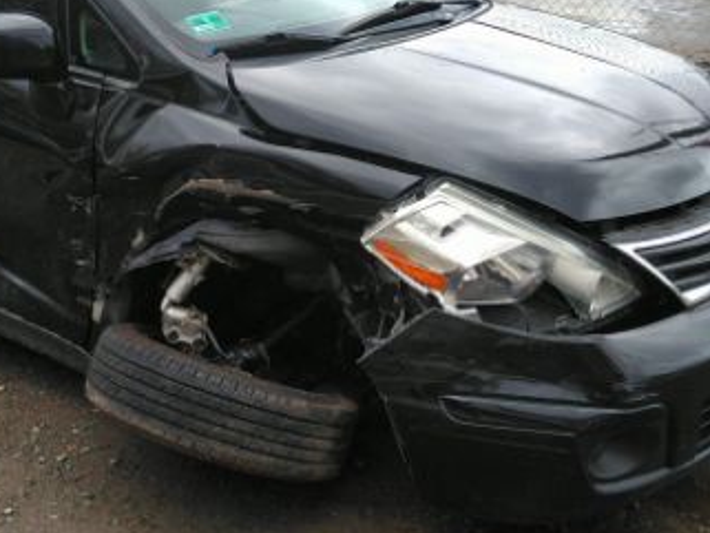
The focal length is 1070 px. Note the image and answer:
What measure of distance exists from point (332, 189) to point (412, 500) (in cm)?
96

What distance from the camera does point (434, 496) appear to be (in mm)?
2559

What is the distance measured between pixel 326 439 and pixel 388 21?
4.37ft

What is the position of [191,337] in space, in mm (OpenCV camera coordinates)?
(-426, 185, 2759)

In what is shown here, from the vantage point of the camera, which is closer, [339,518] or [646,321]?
[646,321]

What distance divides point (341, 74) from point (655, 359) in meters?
1.02

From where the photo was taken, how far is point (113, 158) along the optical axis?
276cm

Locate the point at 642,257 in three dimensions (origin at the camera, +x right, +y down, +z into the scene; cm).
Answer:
(62, -2, 243)

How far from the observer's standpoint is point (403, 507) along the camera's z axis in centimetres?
292

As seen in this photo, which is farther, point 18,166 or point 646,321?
point 18,166

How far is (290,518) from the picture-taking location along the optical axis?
9.37 ft

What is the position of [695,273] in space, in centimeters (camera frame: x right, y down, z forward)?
(76, 1, 253)

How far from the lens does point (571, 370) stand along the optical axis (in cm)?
232

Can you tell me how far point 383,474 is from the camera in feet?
10.1

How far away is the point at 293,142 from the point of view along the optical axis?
8.35 feet

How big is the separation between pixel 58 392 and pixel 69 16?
1251 millimetres

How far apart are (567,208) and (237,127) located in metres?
0.81

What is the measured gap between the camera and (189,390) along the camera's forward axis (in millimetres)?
2600

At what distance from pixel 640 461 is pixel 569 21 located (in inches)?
70.3

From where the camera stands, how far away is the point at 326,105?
2.58 metres

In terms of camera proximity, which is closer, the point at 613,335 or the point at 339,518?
the point at 613,335
